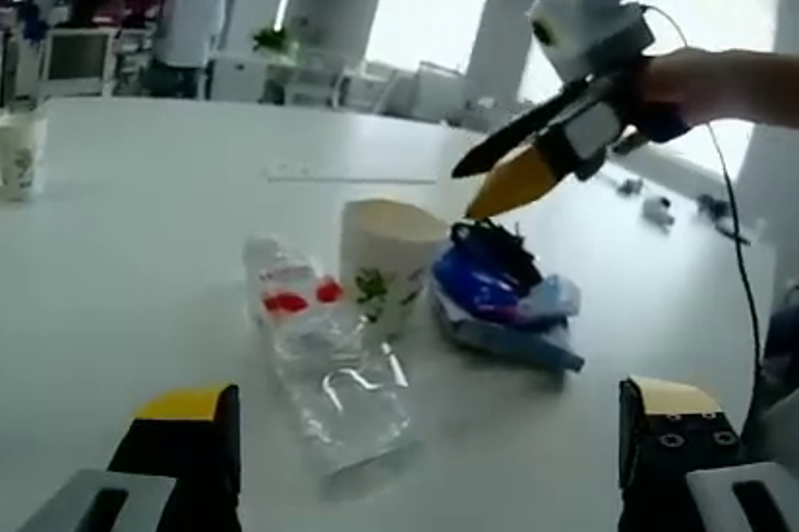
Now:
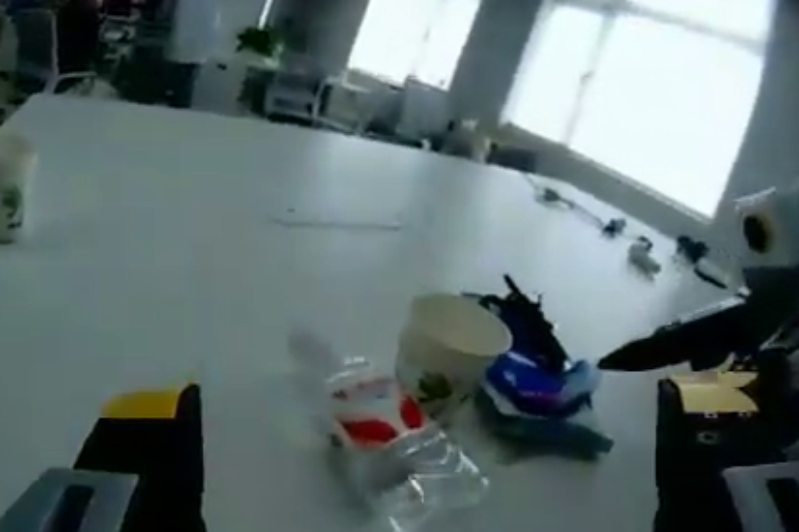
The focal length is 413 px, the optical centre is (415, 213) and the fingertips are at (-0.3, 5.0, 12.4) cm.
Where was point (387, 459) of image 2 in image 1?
[309, 345]
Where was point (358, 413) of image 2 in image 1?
[277, 289]
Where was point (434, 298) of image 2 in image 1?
[371, 201]
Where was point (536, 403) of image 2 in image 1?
[496, 316]
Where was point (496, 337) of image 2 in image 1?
[426, 225]
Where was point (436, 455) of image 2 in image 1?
[354, 338]
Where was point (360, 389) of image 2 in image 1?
[285, 272]
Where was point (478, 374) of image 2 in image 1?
[422, 275]
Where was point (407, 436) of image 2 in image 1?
[318, 309]
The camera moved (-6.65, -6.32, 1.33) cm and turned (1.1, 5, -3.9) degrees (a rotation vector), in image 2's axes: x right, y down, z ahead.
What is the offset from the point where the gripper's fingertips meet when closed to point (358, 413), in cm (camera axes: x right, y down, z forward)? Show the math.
Match in image 1: (277, 289)
Lens distortion: large, but it has little effect on this depth
With the camera's turn undone = (277, 289) rotated by (-1.1, -5, 3.9) degrees = (230, 289)
Parallax in x = 230 − 358 = -128 px
Pixels from centre = 230 − 415 = -185 px
Depth = (focal length × move right − pixels from centre × move ahead) ÷ parallax = (413 × (-6.65) − (-185) × 1.33) ÷ (-128) = (-2746.45 − (-246.05)) ÷ (-128) = -2500.4 ÷ (-128) = 19.5 cm
Right of the camera ≈ -2.9 cm
Down from the camera ≈ 10.4 cm
Offset = (right, down, depth) − fingertips = (-2.9, 10.4, 19.5) − (-0.3, 5.0, 12.4) = (-2.6, 5.4, 7.1) cm
Between the fingers? no
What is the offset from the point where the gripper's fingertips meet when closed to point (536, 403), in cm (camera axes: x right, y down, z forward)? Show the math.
Match in image 1: (496, 316)
Lens distortion: too large to triangulate
Estimated depth ≈ 29.0 cm
Right of the camera ≈ 9.5 cm
Down from the camera ≈ 15.0 cm
Offset = (right, down, depth) − fingertips = (9.5, 15.0, 29.0) − (-0.3, 5.0, 12.4) = (9.8, 10.0, 16.6) cm
Between the fingers? no
